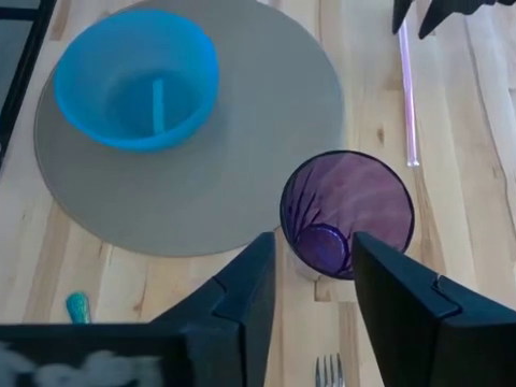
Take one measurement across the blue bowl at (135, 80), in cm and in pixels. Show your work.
Actual size: about 16.8 cm
Opposite edges: (54, 80), (217, 80)
Size in pixels = 217 - 54 = 163 px
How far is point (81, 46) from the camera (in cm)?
38.3
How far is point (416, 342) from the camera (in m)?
0.07
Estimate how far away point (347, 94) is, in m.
0.45
